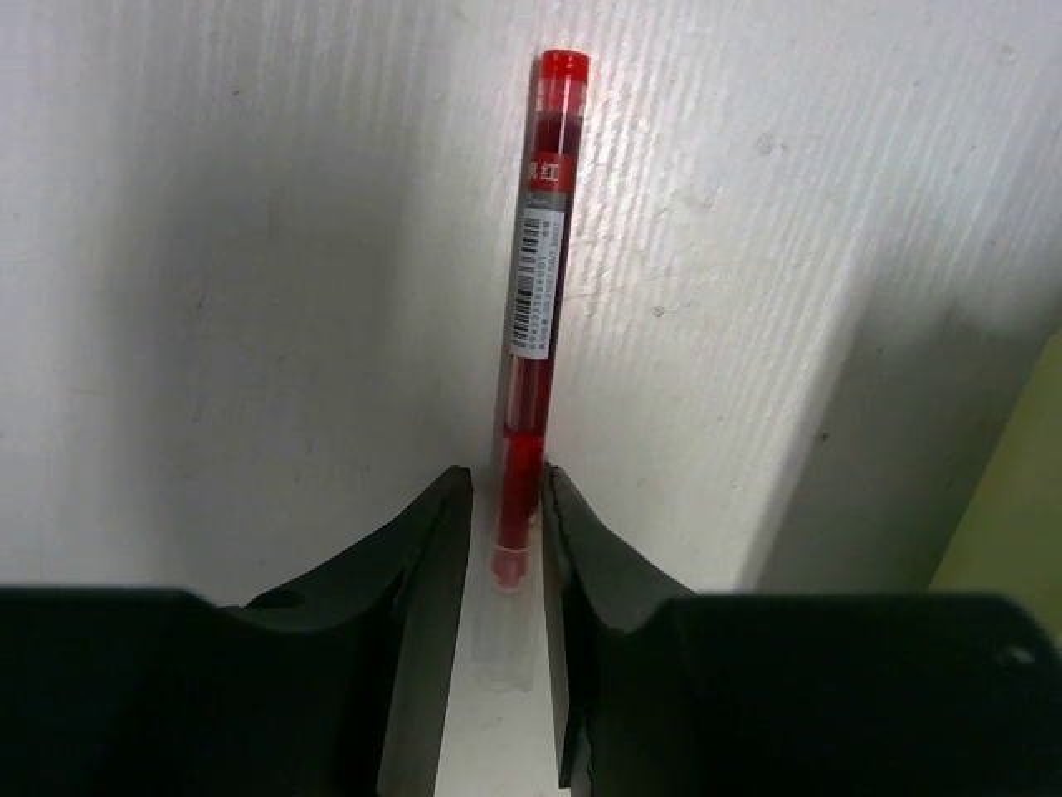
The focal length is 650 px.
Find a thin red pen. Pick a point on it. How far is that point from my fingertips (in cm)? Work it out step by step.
Where the fingertips would meet: pixel (503, 480), depth: about 14.9 cm
Thin red pen: pixel (543, 223), depth: about 12.8 cm
Ahead = object depth - fingertip depth = 12.8 - 14.9 = -2.1 cm
Right of the fingertips: about 0.9 cm
Down from the fingertips: about -5.3 cm
Total distance = sqrt(ahead^2 + right^2 + down^2) = sqrt((-2.1)^2 + 0.9^2 + (-5.3)^2) = 5.8 cm
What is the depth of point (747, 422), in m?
0.152
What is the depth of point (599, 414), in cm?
14.7
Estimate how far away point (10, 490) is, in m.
0.136
